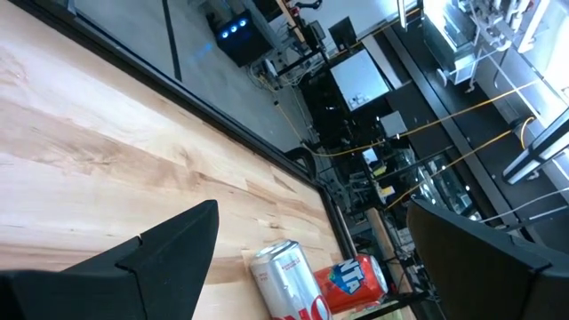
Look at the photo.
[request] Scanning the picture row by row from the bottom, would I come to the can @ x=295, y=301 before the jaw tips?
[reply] Yes.
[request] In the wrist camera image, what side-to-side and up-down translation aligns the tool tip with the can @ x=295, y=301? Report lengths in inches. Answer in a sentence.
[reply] Getting the TCP in line with the can @ x=295, y=301 takes 0.1 inches to the left and 7.9 inches down.
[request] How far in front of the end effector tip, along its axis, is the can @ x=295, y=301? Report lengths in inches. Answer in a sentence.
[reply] The can @ x=295, y=301 lies ahead of the gripper tips, along the gripper axis, by 6.0 inches.
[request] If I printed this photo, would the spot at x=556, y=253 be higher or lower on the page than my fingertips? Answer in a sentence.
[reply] In the photo, the spot at x=556, y=253 appears lower than the fingertips.
